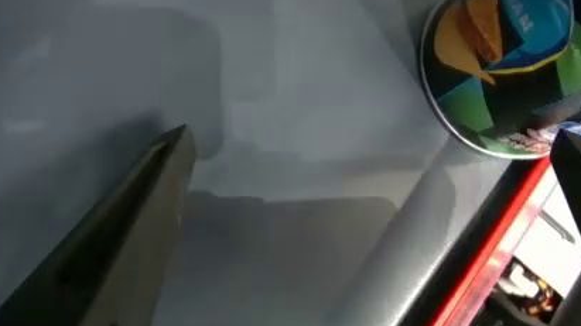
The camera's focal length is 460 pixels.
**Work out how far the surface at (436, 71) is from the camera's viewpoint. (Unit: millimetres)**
154 millimetres from the camera.

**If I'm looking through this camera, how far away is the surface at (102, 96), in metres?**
Estimated at 0.148 metres.

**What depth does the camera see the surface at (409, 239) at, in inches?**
Maybe 6.1 inches.

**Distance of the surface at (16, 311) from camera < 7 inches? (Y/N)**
Y

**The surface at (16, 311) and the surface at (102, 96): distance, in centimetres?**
Roughly 8.4 centimetres.

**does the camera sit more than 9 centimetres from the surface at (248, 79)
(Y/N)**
Y

